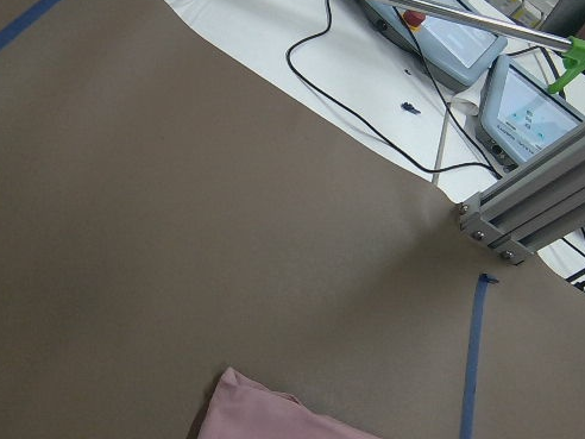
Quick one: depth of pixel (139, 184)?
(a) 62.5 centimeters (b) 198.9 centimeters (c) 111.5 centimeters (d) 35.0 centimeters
d
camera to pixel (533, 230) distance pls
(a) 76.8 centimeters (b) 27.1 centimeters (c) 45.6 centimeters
c
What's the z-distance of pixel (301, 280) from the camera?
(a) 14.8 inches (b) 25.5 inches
a
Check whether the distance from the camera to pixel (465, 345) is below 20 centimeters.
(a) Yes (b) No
b
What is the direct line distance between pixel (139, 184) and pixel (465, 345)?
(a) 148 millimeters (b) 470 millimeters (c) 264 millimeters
c
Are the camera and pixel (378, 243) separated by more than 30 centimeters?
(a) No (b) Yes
b
